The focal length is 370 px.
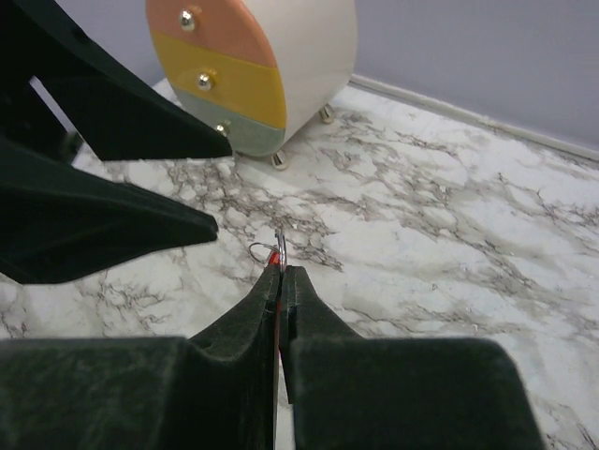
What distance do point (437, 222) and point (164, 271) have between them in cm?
34.9

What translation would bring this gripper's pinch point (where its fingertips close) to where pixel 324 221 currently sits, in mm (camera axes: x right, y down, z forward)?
(37, -25, 334)

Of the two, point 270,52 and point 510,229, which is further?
point 510,229

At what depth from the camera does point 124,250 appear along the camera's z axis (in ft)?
0.534

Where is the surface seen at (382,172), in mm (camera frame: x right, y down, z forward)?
(116, -78, 527)

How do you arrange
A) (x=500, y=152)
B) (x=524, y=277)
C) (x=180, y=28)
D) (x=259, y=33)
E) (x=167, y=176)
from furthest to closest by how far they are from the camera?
1. (x=167, y=176)
2. (x=500, y=152)
3. (x=180, y=28)
4. (x=524, y=277)
5. (x=259, y=33)

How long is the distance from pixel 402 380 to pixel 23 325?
1.769ft

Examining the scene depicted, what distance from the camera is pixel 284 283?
120mm

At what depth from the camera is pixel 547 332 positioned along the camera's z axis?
0.369 meters

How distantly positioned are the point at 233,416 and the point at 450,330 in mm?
375

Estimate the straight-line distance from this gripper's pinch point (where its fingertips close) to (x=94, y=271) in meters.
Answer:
0.086

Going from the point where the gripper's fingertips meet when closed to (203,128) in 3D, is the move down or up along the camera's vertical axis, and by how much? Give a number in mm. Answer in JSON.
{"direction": "up", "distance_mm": 66}

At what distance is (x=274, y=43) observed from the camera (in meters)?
0.385

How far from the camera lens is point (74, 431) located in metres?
0.029

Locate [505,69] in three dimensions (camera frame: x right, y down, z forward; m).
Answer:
(0.294, -0.225, 0.524)

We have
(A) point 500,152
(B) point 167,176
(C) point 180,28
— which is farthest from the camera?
(B) point 167,176

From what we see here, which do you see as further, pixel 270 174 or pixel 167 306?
pixel 270 174

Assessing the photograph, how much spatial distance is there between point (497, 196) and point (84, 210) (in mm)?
483

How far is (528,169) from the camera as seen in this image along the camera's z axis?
1.649 feet

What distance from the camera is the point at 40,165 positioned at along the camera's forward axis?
12.4cm

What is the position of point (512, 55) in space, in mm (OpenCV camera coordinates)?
(294, -238, 507)

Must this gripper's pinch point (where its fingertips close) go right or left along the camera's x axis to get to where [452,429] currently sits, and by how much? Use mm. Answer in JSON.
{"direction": "right", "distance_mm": 19}

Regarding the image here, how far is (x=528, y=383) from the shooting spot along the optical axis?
0.342 m

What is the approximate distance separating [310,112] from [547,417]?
0.428 meters

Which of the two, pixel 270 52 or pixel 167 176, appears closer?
pixel 270 52

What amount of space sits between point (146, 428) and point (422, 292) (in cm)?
41.1

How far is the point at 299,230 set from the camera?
0.479 meters
